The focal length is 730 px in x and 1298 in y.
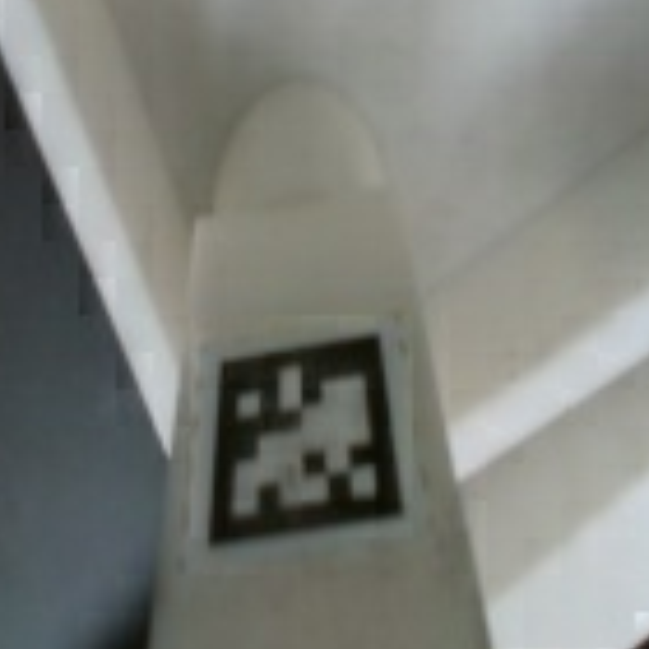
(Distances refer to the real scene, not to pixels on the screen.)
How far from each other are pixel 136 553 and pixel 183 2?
74mm

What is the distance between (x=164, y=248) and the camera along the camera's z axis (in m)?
0.128

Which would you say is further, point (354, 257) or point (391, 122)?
point (391, 122)

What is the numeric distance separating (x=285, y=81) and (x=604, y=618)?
3.21 inches

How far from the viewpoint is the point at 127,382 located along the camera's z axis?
152mm

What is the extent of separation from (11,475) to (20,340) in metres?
0.020

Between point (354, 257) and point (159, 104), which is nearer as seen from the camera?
point (354, 257)

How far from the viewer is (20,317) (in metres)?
0.147

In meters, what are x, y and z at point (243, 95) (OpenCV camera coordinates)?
(-0.015, -0.024, 0.134)

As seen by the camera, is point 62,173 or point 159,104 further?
point 159,104

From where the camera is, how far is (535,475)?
145 mm

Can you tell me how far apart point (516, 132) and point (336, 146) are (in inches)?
1.33

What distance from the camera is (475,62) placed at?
0.441 feet

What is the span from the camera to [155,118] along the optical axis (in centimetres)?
13.4

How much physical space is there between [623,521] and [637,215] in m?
0.031

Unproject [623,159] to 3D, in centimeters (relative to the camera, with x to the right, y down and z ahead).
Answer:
(5.4, -1.7, 13.9)

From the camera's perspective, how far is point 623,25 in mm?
134

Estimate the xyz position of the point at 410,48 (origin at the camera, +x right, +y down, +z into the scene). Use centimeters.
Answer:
(1.5, -2.8, 13.3)

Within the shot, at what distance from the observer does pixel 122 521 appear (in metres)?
0.163

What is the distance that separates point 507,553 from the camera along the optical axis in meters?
0.142

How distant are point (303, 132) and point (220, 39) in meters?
0.018
